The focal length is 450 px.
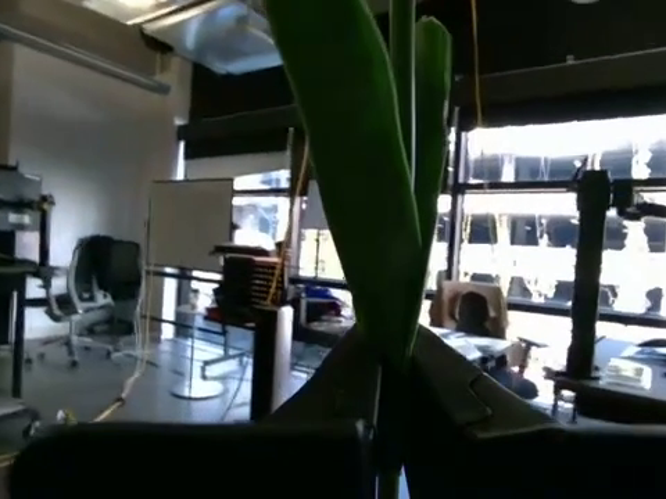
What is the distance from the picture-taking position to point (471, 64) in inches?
111.79

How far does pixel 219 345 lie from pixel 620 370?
3.872 meters

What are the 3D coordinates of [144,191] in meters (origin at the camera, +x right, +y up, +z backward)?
(-1.764, 0.540, -4.281)

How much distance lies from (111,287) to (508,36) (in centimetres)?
383.9

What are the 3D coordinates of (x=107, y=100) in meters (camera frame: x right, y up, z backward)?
(-1.933, 1.280, -3.916)

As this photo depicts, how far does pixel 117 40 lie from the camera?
3775mm

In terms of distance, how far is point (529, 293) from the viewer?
9.542 ft

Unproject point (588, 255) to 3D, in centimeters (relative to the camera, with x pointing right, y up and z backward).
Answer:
(49.7, -1.2, -85.1)

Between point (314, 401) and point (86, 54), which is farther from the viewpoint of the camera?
point (86, 54)

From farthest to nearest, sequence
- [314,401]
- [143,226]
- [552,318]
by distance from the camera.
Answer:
[143,226], [552,318], [314,401]

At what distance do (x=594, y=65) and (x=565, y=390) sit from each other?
7.718ft

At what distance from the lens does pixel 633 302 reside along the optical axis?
2477 millimetres

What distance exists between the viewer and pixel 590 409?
2.609 feet

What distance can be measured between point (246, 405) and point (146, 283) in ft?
6.365

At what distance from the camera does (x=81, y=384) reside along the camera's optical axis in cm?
357.7

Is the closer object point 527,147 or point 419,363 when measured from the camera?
point 419,363

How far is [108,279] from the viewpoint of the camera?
4.178 metres

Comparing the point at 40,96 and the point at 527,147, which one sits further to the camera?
the point at 40,96

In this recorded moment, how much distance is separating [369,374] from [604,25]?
3.060 metres

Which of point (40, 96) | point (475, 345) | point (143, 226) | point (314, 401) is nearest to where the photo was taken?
point (314, 401)

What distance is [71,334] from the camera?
13.884 feet

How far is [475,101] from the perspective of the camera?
9.391 ft

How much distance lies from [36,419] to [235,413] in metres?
1.252
